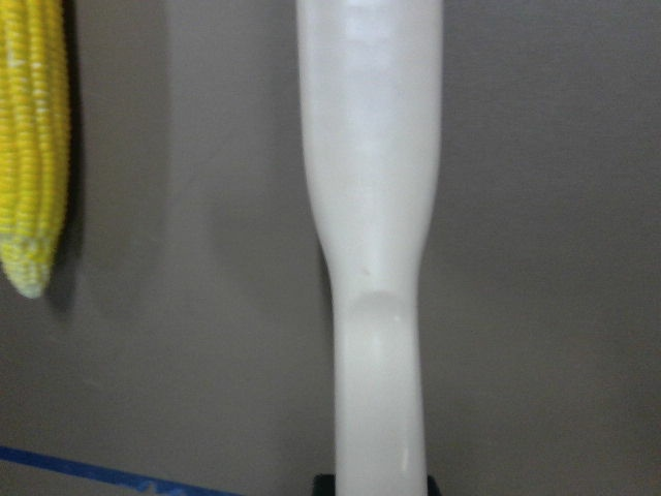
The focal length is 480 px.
In the actual world, the spot at <535, 137> is how far from the spot at <431, 96> (centimeters)? Round it.

7 centimeters

Looking at this photo, is the spot at <380, 319> farther from the camera than the spot at <510, 95>? Reply YES or NO.

NO

The spot at <328, 369> is less than 14 centimeters from camera, true? Reply YES or NO.

NO

Is the spot at <569, 471> nearer to the camera than the spot at <431, 96>, or the other way round?

the spot at <431, 96>

What depth would a depth sensor at the camera report for the spot at <535, 137> (centimeters)? Round it.

19 centimeters

